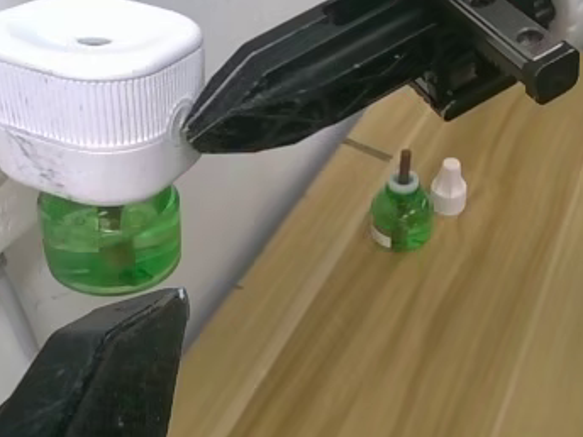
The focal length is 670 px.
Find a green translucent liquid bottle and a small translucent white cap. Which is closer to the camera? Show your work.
Green translucent liquid bottle: pixel (104, 251), depth ≈ 20.7 cm
Small translucent white cap: pixel (448, 188), depth ≈ 47.7 cm
Depths: 20.7 < 47.7
Answer: green translucent liquid bottle
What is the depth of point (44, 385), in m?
0.070
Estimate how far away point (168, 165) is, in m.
0.190
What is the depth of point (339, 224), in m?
0.493
